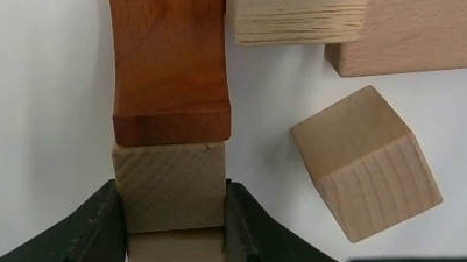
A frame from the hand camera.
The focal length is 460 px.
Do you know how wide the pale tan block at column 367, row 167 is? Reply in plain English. I'd estimate 0.03 metres.
